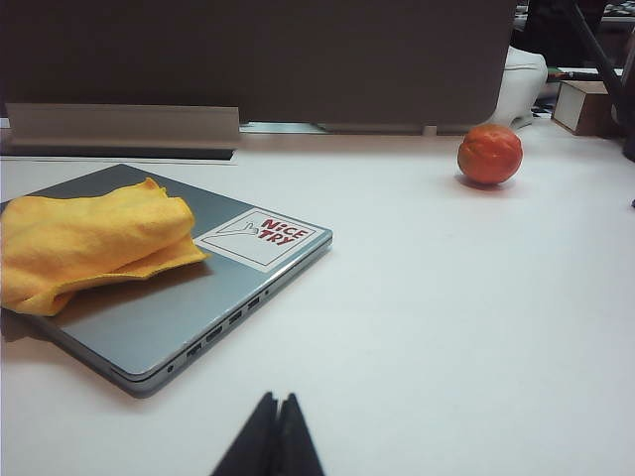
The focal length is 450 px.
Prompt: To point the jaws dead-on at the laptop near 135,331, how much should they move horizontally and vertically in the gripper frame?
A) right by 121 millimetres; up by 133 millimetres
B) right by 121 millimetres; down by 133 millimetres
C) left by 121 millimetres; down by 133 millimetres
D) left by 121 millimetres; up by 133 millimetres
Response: C

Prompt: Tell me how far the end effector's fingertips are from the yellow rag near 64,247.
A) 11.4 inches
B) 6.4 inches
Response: A

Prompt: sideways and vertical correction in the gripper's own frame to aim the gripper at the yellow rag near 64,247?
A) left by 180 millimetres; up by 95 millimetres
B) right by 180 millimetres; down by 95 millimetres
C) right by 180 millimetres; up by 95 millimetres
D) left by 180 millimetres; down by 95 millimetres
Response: D

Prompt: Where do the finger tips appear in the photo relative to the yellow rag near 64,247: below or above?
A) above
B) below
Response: B

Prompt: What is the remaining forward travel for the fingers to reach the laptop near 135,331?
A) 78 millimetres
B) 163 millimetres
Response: B

